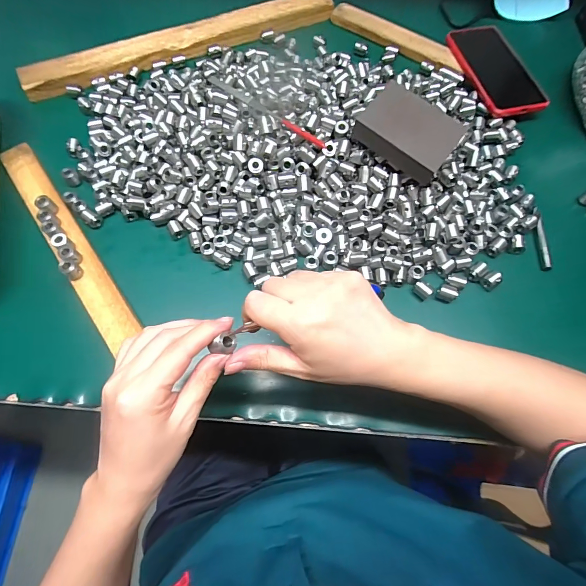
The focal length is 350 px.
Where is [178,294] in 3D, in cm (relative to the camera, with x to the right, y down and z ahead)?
(-12.3, 0.2, 37.9)

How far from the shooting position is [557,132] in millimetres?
532

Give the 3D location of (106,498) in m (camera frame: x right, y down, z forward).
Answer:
(-0.119, 0.132, 0.226)

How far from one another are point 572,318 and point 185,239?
0.54m

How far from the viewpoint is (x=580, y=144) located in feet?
1.61

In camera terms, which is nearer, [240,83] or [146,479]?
[146,479]

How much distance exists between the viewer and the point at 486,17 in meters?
0.54

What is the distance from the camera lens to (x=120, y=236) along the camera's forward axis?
15.81 inches

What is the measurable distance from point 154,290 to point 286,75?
311 mm

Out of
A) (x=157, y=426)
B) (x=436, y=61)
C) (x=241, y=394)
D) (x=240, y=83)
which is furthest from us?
(x=436, y=61)

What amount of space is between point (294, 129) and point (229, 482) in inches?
17.57

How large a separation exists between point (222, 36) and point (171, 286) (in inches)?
15.20

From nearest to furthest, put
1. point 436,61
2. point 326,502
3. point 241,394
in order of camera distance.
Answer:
point 326,502, point 241,394, point 436,61

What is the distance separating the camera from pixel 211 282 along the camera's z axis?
38.4 cm

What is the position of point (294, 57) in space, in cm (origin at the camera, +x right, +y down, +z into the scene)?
(0.2, -33.3, 49.9)

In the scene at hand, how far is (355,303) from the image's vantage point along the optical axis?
24.4 centimetres

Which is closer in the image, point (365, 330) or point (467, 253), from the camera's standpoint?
point (365, 330)

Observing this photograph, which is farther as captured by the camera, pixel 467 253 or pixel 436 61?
pixel 436 61

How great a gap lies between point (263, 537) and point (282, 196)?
0.32 m

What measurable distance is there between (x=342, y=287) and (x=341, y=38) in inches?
17.98

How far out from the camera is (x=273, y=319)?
0.780 ft

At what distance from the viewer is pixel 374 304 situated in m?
0.25

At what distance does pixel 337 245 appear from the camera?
1.222ft
